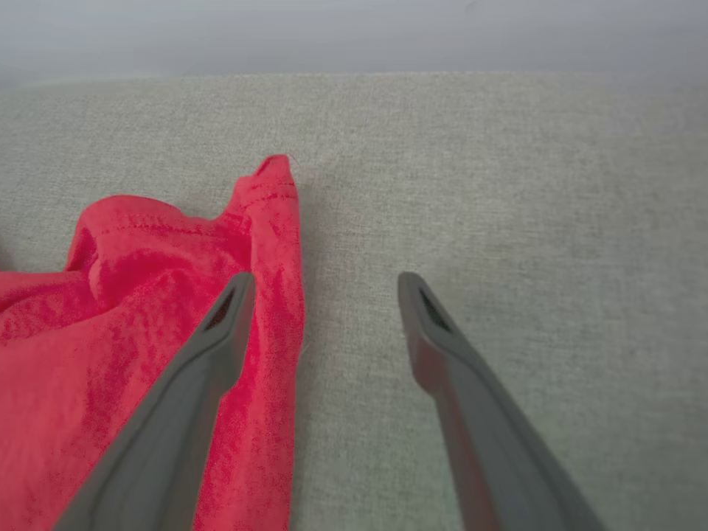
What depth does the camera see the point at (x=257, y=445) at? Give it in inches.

~5.1 in

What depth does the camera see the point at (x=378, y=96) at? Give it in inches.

~8.3 in

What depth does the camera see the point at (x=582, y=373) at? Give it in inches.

~5.7 in

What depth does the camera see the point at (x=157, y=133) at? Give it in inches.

~8.4 in

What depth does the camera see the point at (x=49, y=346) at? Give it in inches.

~5.7 in

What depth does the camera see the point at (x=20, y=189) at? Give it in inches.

~8.0 in

